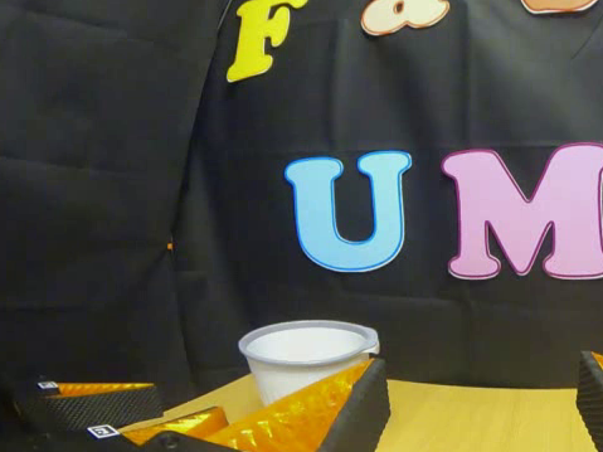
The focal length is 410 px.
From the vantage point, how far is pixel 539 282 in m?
0.51

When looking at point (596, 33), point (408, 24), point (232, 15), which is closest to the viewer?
point (596, 33)

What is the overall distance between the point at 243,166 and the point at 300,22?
349 millimetres

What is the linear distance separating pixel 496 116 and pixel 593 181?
17.8cm

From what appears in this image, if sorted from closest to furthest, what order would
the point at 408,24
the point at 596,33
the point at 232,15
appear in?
the point at 596,33
the point at 408,24
the point at 232,15

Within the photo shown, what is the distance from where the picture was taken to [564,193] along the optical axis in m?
0.46

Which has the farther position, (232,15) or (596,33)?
(232,15)

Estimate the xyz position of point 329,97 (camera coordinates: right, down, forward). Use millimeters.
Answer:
(37, -254, 684)

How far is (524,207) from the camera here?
1.645 feet

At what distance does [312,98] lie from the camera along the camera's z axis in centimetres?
71.1

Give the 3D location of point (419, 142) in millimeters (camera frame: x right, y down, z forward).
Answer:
(179, -147, 591)

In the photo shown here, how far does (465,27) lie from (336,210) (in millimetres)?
409

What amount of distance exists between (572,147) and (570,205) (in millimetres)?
95

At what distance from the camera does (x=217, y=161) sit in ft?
2.96

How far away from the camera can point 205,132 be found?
0.92 meters

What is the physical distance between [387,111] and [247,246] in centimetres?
44.3

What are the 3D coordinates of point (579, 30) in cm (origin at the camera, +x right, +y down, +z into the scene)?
(36.2, -32.1, 40.2)

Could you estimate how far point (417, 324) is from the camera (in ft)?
2.11

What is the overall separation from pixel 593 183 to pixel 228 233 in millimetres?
736

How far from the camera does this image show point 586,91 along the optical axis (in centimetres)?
41.6

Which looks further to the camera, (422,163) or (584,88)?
(422,163)

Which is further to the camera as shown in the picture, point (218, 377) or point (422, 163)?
point (218, 377)

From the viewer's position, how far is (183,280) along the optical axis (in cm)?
98.4
